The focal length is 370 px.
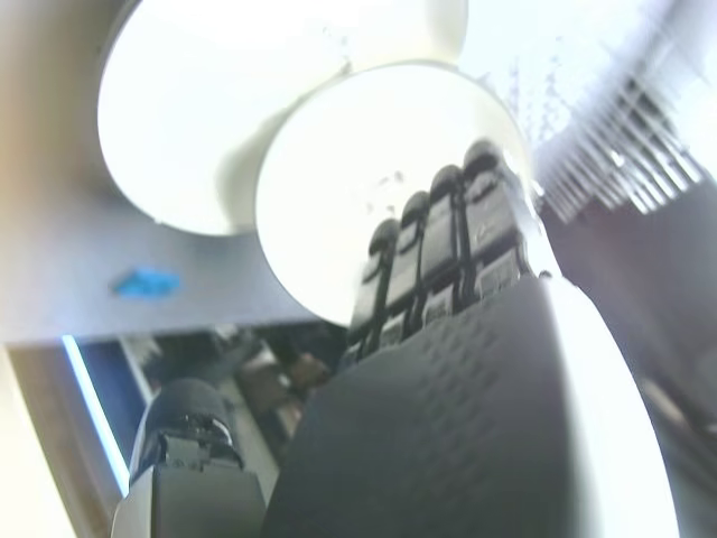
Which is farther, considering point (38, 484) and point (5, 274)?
point (38, 484)

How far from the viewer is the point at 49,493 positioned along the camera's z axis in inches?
15.54

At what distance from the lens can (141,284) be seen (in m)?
0.27

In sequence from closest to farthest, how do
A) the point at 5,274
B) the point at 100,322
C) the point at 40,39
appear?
the point at 40,39 → the point at 5,274 → the point at 100,322

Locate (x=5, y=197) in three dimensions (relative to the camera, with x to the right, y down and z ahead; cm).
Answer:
(-17.1, -4.0, 16.1)

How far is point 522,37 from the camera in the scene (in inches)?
10.45

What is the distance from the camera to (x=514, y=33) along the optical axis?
0.842 feet

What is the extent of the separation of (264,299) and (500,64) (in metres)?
0.35

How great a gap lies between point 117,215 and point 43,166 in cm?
5.2

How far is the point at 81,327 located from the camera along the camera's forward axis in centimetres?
29.0

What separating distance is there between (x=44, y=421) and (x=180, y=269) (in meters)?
0.32

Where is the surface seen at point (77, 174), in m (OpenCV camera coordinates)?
(-0.145, -0.053, 0.172)

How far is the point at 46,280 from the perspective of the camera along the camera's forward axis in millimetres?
223

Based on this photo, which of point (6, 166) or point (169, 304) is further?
point (169, 304)

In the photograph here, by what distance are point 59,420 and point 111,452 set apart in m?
0.07

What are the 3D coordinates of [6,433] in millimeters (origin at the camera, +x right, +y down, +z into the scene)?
(-418, 163, 395)

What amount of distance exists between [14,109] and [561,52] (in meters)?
0.36

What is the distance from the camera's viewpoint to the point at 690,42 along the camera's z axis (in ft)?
1.18

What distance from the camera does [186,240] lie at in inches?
10.53

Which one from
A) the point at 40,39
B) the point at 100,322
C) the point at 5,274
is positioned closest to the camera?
the point at 40,39

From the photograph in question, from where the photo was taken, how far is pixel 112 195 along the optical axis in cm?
19.5

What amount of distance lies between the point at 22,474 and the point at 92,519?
8.9 centimetres
